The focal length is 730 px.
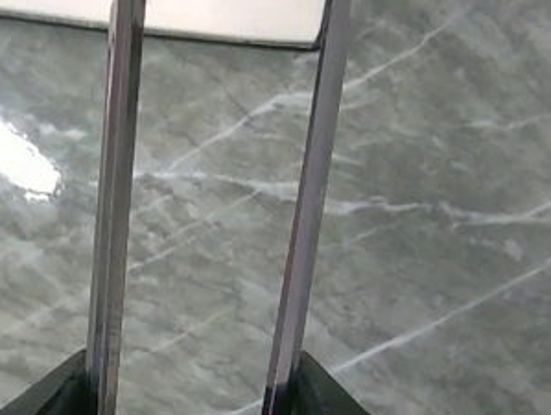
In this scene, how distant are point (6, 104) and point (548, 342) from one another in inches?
9.14

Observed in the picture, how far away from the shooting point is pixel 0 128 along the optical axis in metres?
0.277

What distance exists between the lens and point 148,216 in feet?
0.932

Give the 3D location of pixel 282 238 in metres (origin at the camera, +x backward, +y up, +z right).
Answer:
(-0.286, -0.013, 0.003)

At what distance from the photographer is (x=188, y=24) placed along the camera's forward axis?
24.9 centimetres

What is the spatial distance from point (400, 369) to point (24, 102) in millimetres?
183

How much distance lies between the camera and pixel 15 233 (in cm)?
28.6

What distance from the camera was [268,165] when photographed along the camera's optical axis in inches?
11.02

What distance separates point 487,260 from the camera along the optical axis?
0.942 feet

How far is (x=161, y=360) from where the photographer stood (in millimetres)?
296

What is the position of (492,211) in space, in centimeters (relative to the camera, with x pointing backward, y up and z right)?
(-28.3, -0.2, 8.2)

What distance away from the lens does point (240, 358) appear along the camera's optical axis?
296 mm

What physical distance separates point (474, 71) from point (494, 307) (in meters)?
0.091

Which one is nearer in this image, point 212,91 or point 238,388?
point 212,91

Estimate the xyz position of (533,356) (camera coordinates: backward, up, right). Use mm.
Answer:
(-295, -60, 103)

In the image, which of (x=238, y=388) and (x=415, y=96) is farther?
(x=238, y=388)

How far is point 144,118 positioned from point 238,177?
0.042 metres

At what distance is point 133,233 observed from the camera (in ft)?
0.937

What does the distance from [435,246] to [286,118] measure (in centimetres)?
7.6

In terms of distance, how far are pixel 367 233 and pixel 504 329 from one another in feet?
0.222
